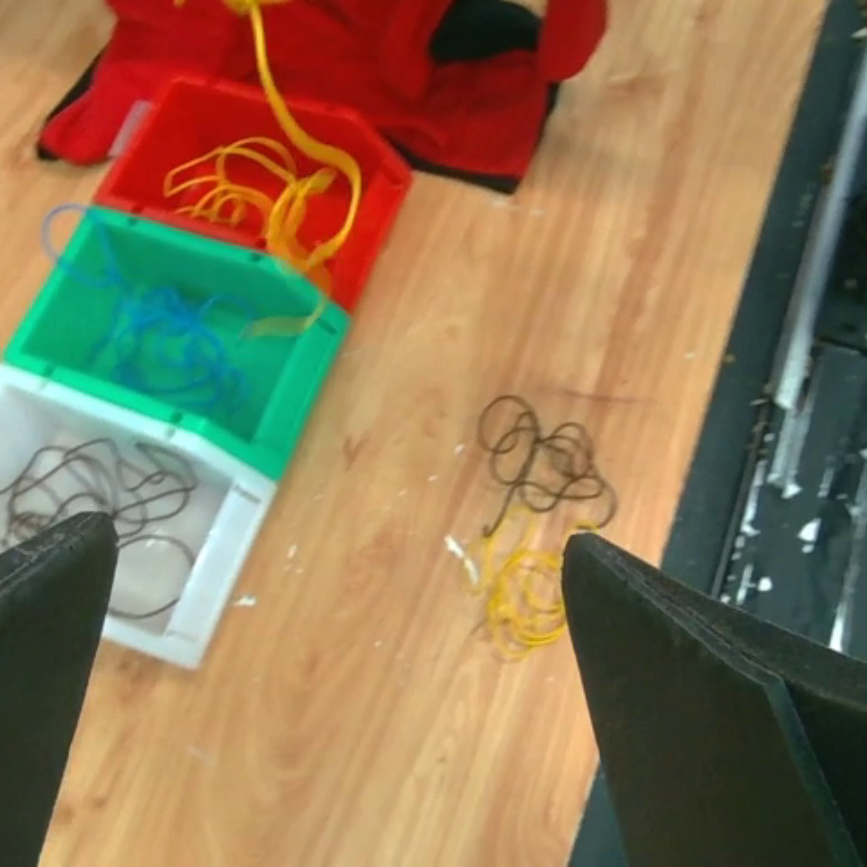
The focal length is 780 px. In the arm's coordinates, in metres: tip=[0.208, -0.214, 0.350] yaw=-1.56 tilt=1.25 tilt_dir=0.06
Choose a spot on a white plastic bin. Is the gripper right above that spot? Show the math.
White plastic bin: pixel (35, 414)
Going straight down, the gripper lands at: (423, 682)
Offset right in the image ≈ -0.242 m
Offset up in the image ≈ 0.158 m
Image right, in the arm's axes = (cos(yaw), sin(yaw)) = (cos(-1.56), sin(-1.56)) = (0.011, -1.000)
Image up, in the arm's axes = (-sin(yaw), cos(yaw)) = (1.000, 0.011)
Move = offset right * image right + offset up * image up = -0.242 * (0.011, -1.000) + 0.158 * (1.000, 0.011) = (0.155, 0.244) m
New position = tip + move = (0.208, -0.214) + (0.155, 0.244) = (0.363, 0.030) m
Length of the move = sqrt(0.155^2 + 0.244^2) = 0.289 m
Lined up (within 0.02 m)? 0.289 >= 0.02, so no
